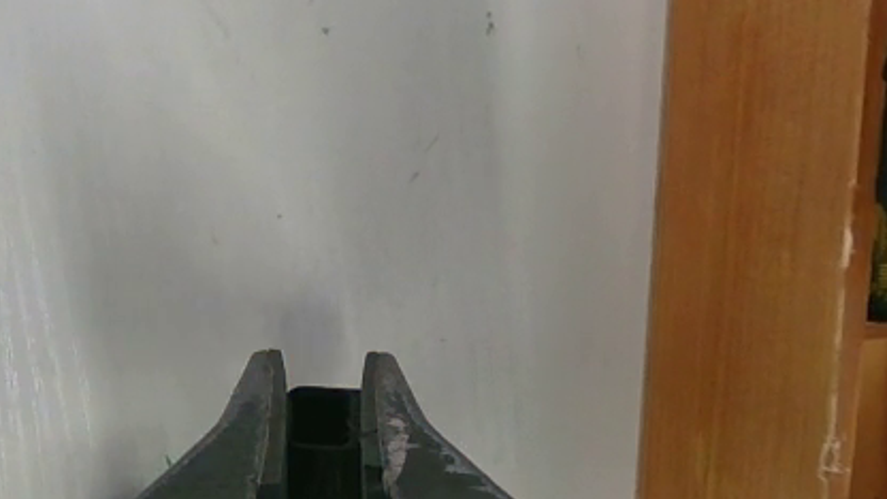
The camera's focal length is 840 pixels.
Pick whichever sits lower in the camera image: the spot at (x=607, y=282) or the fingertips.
The fingertips

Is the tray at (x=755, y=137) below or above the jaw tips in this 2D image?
Above

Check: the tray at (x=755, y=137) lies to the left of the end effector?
No

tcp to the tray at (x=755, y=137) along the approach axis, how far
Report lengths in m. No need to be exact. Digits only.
0.04

